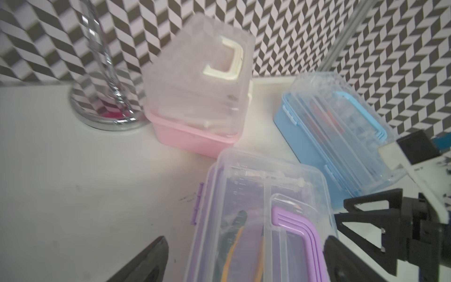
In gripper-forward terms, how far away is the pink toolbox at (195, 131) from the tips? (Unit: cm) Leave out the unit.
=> 17.6
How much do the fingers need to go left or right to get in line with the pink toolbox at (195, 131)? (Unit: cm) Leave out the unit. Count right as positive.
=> -6.4
